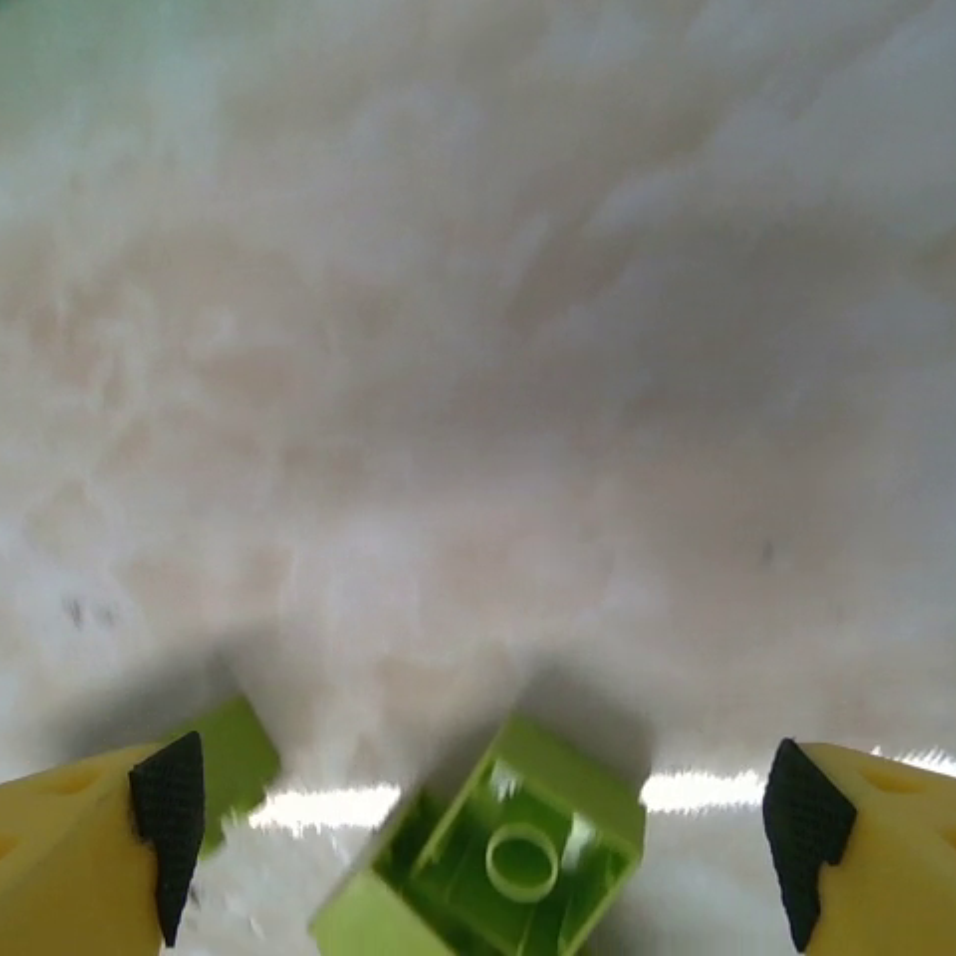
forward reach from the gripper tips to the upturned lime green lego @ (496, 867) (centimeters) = 2.8
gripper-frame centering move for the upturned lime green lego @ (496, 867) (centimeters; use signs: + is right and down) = 0.3, 5.1
